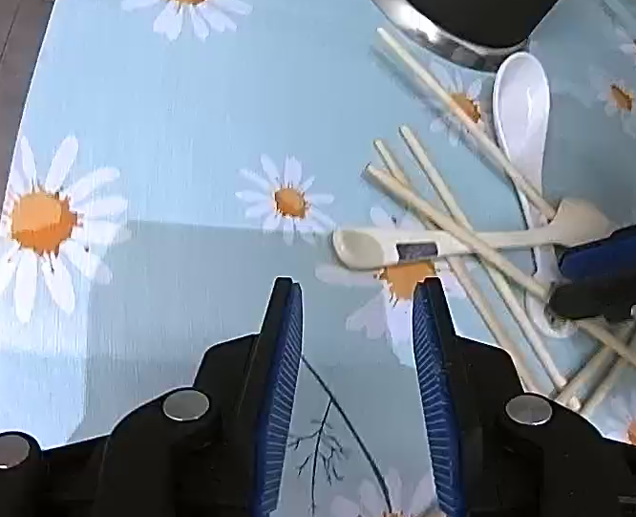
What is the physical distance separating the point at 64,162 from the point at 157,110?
0.044 m

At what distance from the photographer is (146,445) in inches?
3.03

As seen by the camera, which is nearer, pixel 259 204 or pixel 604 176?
pixel 259 204

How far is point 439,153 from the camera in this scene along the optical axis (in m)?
0.266

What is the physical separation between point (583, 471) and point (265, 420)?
46 mm

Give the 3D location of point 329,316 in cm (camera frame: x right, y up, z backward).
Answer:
(0.4, -2.1, -20.8)

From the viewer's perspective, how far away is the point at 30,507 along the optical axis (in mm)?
67

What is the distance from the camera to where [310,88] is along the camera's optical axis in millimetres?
252

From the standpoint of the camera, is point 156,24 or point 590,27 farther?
point 590,27

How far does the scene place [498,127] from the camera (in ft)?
0.891

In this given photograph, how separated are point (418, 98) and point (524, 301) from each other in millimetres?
109

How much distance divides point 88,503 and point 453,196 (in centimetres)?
21.4

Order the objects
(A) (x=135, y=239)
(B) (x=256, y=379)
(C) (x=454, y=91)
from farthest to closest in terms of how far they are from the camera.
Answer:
1. (C) (x=454, y=91)
2. (A) (x=135, y=239)
3. (B) (x=256, y=379)

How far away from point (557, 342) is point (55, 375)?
19.6 cm

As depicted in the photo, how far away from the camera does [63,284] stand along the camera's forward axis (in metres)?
0.177

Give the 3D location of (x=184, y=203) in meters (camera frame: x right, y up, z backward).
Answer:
(-0.047, 0.019, -0.206)

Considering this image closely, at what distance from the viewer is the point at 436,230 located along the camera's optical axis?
245 mm

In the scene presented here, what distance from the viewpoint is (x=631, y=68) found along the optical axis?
389 millimetres

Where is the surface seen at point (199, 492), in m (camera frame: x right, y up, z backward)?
(-0.016, -0.032, -0.076)

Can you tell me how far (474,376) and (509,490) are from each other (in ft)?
0.081

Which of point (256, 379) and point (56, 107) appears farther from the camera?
point (56, 107)

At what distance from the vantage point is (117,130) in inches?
8.13

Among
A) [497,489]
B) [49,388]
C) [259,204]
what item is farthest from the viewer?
[259,204]
